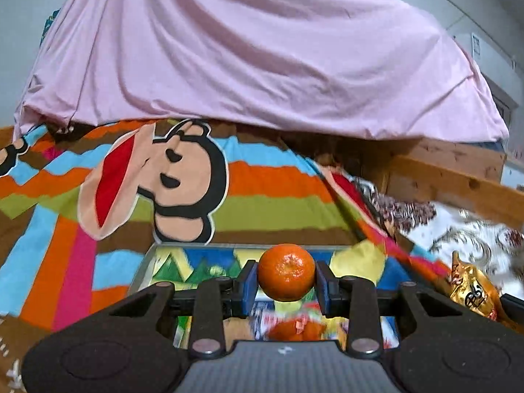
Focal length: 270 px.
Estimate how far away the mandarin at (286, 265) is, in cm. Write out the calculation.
Actual span ~ 3.2 cm
Opposite edges: (286, 243), (286, 301)
Span in pixels = 301 - 243 = 58 px
Depth = focal length * actual span / span in pixels = 270 * 3.2 / 58 = 14.9 cm
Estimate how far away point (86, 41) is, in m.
0.56
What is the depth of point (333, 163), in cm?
73.5
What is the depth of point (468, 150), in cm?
54.4
